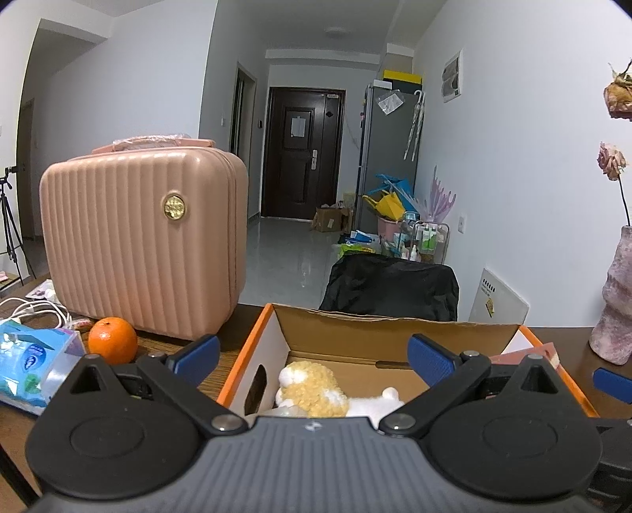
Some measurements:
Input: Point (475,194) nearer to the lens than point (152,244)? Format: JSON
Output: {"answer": false}
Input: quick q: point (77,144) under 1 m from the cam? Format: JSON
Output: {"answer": false}
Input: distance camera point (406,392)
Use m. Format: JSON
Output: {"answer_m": 0.30}
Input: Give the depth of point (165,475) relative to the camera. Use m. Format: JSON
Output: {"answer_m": 0.04}
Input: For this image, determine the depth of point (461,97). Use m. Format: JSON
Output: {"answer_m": 1.54}
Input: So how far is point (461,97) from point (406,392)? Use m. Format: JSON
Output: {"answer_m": 1.96}
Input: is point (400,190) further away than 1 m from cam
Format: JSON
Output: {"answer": true}
